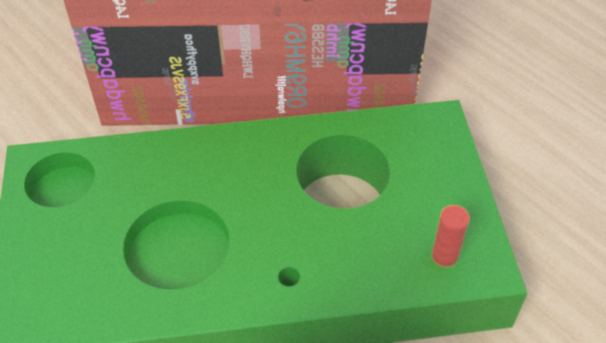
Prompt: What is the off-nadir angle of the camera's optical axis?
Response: Around 38 deg

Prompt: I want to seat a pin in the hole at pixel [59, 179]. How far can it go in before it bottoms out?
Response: Around 0.009 meters

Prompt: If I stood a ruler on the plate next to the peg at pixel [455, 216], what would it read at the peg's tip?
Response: Around 0.023 meters

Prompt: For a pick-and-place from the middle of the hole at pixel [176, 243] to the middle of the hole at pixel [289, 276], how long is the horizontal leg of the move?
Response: Around 0.041 meters

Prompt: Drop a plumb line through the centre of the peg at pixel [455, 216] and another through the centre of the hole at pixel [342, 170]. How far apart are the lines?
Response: Around 0.049 meters

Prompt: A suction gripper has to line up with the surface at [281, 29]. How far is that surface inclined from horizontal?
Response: Around 90 deg

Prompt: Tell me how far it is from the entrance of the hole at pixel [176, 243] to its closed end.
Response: Around 0.008 meters

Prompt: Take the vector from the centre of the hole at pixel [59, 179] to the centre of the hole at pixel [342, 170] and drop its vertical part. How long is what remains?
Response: Around 0.102 meters

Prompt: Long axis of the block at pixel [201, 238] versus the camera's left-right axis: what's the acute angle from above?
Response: Around 8 deg

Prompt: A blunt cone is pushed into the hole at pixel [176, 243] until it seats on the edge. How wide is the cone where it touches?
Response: Around 0.036 meters

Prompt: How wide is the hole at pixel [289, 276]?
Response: Around 0.007 meters

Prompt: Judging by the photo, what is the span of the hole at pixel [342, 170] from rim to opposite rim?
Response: Around 0.034 meters

